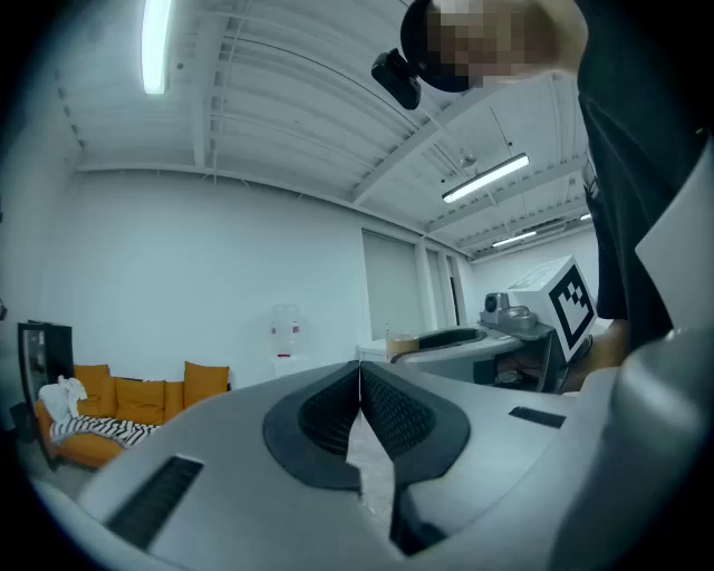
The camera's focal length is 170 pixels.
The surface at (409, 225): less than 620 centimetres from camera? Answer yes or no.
Yes.
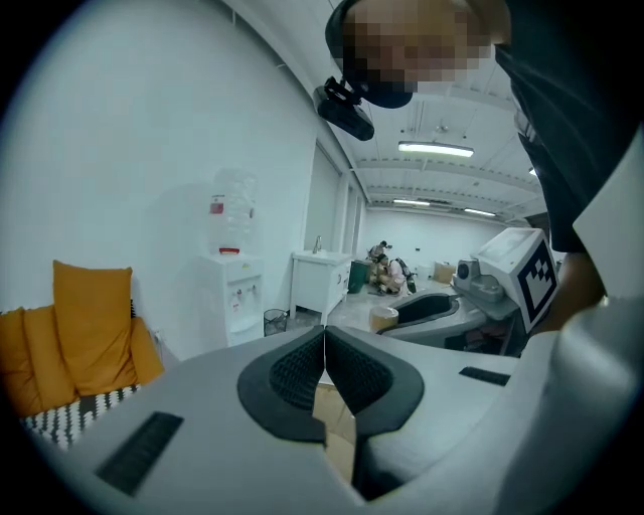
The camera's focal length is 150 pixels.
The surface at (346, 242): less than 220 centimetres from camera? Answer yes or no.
No.
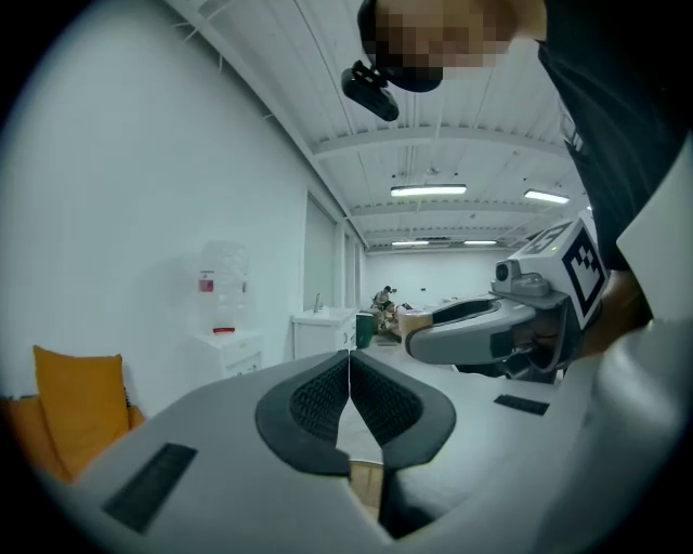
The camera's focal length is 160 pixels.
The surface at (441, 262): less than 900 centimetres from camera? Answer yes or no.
Yes.
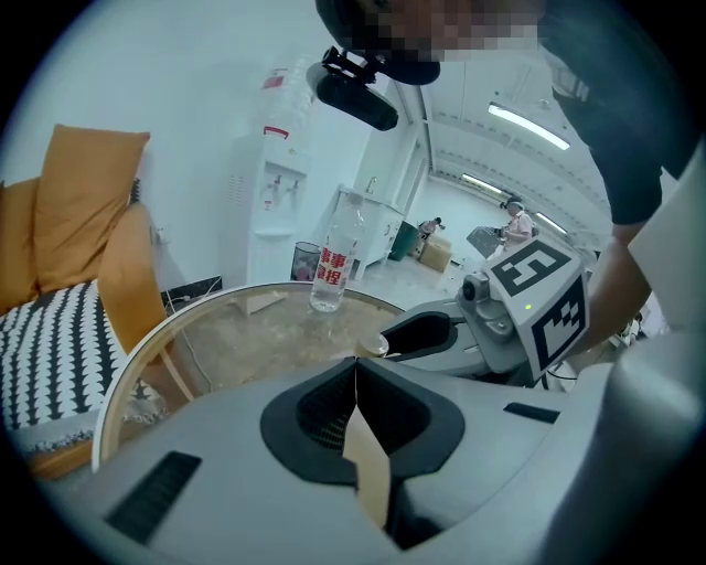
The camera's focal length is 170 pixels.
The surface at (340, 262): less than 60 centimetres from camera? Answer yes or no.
Yes.
